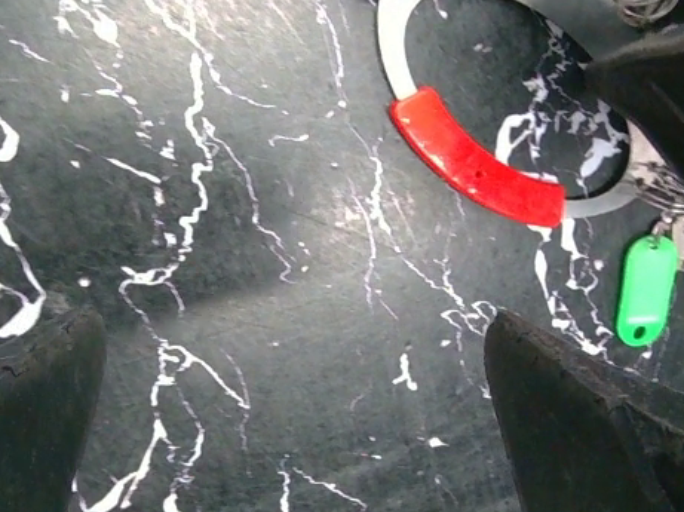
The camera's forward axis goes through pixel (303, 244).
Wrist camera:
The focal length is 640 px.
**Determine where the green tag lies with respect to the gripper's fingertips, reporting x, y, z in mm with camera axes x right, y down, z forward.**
144, -2, 111

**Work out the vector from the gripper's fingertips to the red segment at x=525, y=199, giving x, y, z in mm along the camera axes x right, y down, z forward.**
86, -34, 91

